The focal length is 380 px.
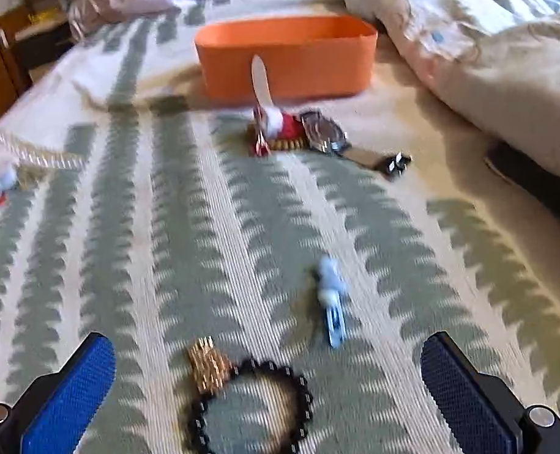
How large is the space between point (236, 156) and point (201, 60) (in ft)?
0.45

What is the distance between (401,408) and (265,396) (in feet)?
0.23

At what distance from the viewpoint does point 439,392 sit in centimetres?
9.3

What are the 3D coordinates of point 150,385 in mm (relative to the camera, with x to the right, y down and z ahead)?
(-72, 89, 191)

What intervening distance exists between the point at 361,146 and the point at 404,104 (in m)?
0.10

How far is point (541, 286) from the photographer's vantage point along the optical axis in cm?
20.9

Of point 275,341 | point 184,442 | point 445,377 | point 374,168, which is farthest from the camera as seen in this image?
point 374,168

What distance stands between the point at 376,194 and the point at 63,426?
0.25 meters

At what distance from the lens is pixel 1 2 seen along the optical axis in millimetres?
1189

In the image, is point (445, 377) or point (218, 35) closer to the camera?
point (445, 377)

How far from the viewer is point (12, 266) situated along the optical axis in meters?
0.27

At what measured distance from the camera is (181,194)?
0.29 meters

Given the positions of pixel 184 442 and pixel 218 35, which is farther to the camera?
pixel 218 35

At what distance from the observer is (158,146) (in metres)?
0.37

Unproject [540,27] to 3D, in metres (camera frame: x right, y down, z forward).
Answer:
(0.268, -0.204, 0.279)

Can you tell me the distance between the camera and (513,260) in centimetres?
22.6

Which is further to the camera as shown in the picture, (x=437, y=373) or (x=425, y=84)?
(x=425, y=84)

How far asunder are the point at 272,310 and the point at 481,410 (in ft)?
0.50

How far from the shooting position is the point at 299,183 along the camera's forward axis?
282mm

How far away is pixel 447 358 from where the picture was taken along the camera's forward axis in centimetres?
9.0

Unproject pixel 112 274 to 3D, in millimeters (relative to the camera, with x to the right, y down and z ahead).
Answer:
(-116, 33, 246)

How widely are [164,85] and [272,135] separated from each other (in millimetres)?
258

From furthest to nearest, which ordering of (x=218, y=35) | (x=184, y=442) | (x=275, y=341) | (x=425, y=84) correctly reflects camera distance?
(x=218, y=35), (x=425, y=84), (x=275, y=341), (x=184, y=442)
